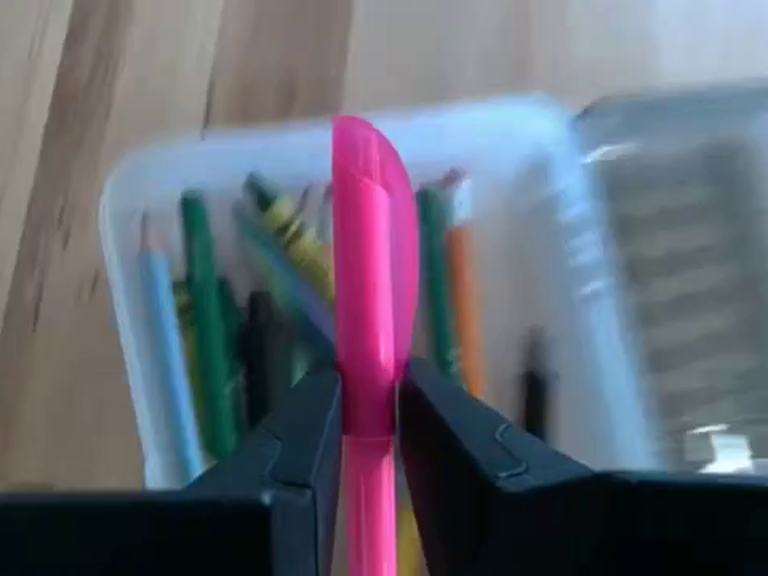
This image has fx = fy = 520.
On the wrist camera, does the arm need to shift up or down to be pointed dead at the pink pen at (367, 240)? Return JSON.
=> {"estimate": "up"}
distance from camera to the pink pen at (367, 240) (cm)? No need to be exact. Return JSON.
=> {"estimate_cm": 10}
